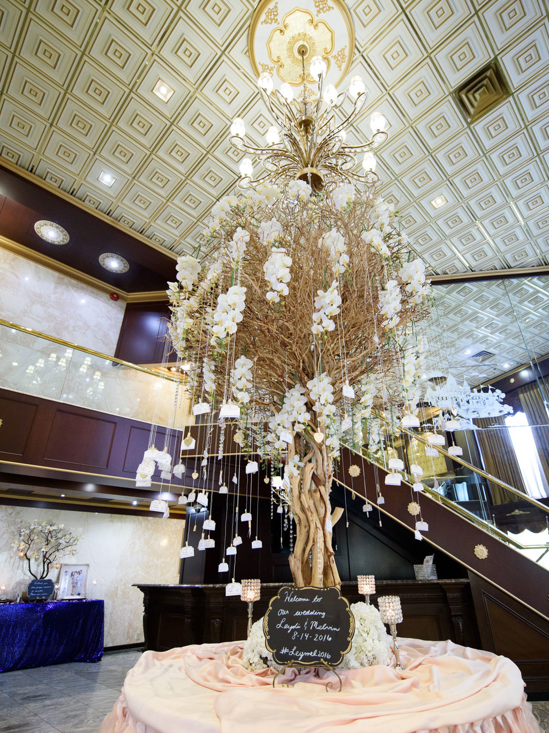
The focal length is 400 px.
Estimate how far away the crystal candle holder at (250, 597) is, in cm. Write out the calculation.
Opposite edges: (249, 579), (249, 634)
Actual span ≈ 30.6 cm
Apparent span = 634 - 579 = 55 px
Depth = focal length · actual span / apparent span = 400 · 30.6 / 55 = 222.5 cm
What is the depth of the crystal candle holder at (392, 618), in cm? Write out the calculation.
Opposite edges: (388, 596), (400, 667)
Actual span ≈ 34.6 cm
Apparent span = √((400 - 388)² + (667 - 596)²) = 72 px
Depth = focal length · actual span / apparent span = 400 · 34.6 / 72 = 192.2 cm
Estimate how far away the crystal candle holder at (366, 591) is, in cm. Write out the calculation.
Opposite edges: (365, 575), (367, 604)
Actual span ≈ 15.8 cm
Apparent span = √((367 - 365)² + (604 - 575)²) = 29 px
Depth = focal length · actual span / apparent span = 400 · 15.8 / 29 = 217.9 cm
